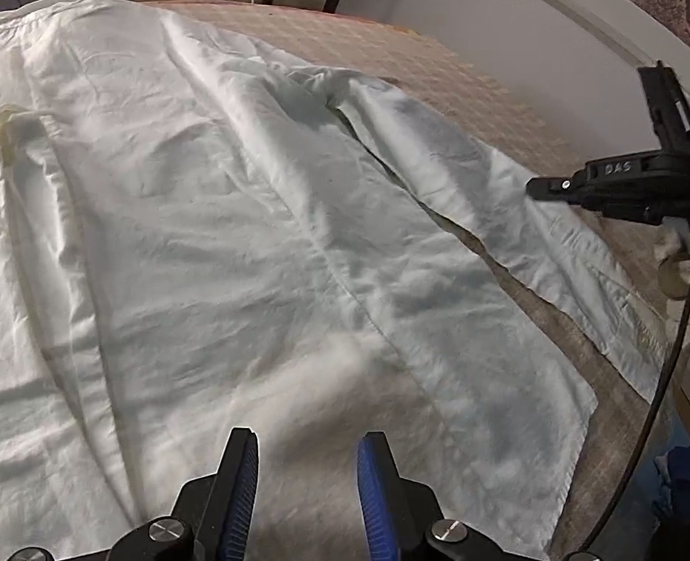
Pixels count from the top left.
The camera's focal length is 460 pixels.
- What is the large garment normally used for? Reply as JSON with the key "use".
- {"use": "wearing on the upper body"}
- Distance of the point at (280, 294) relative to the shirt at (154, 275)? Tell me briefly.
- Estimated: 0.061m.
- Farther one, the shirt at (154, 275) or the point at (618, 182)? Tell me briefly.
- The point at (618, 182) is further away.
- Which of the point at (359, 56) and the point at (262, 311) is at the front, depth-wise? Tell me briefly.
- Should be the point at (262, 311).
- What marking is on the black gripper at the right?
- It has the letters "DAS" on it in a light colour.
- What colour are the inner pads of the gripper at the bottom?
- Blue
